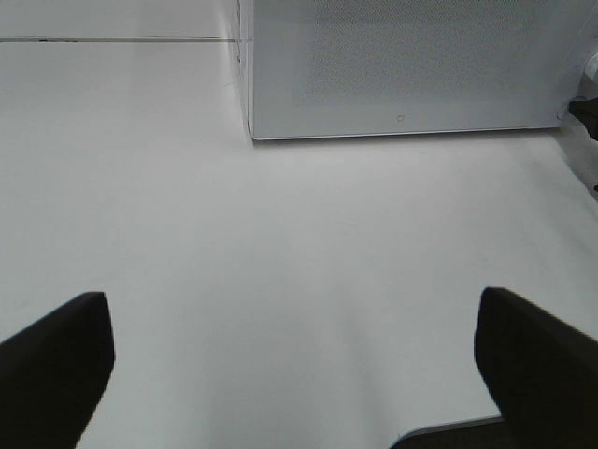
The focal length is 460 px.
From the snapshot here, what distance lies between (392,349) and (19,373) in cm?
32.5

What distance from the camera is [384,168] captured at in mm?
501

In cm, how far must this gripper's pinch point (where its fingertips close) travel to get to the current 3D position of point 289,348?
25.8

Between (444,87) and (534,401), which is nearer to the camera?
(534,401)

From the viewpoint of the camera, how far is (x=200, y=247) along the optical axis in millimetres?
422

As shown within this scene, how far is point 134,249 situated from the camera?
1.363ft

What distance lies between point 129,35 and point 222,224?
1.175 ft

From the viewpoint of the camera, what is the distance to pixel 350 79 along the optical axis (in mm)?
446

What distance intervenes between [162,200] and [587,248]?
414mm

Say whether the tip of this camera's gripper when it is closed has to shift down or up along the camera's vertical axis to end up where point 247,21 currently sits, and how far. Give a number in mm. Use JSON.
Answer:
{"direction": "up", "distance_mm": 195}

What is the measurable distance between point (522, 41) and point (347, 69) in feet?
0.56

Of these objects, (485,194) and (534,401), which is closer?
(534,401)

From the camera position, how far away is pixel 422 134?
0.54 m

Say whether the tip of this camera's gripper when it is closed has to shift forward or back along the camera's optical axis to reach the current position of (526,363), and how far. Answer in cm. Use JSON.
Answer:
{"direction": "back", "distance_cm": 2.1}

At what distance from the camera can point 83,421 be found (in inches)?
4.16

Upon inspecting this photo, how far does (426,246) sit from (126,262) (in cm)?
27.4

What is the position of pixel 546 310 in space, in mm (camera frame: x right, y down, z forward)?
(215, 91, 403)

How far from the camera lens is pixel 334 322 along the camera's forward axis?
0.38 m

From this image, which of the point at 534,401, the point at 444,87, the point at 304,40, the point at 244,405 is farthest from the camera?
the point at 444,87

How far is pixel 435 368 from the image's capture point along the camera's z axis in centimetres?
36.3

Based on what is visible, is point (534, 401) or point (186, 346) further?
point (186, 346)

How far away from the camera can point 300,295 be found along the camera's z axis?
1.300 ft

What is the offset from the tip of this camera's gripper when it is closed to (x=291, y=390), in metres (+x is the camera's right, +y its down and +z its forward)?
(-0.004, 0.107, 0.224)

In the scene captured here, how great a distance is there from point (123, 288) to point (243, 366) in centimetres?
12.3

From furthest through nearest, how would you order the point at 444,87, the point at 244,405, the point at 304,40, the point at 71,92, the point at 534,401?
1. the point at 71,92
2. the point at 444,87
3. the point at 304,40
4. the point at 244,405
5. the point at 534,401

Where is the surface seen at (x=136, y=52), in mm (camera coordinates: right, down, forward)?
(-212, -200, 614)

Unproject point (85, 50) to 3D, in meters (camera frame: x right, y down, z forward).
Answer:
(-0.277, -0.200, 0.608)
